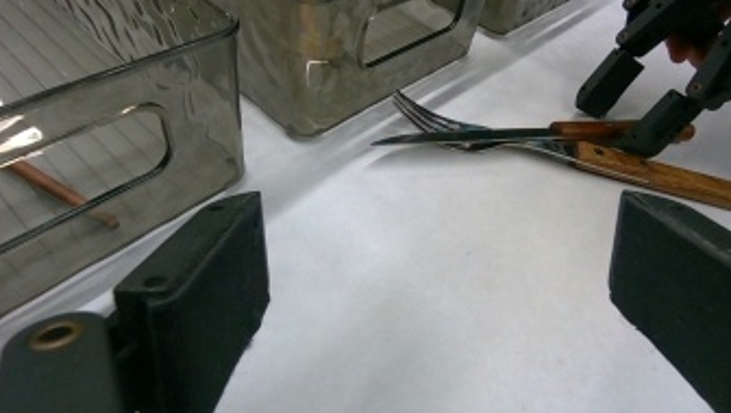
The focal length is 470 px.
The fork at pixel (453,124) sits 25.8 cm from the camera.
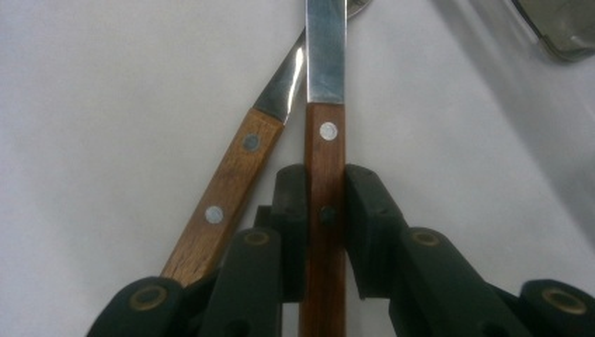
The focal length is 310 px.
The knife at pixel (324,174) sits 8.6 cm from the camera.
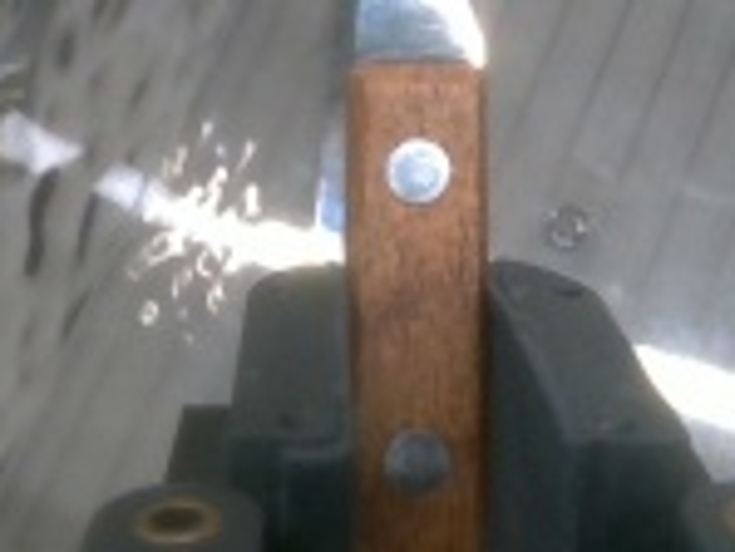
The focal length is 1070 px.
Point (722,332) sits 18.4 cm from the camera.
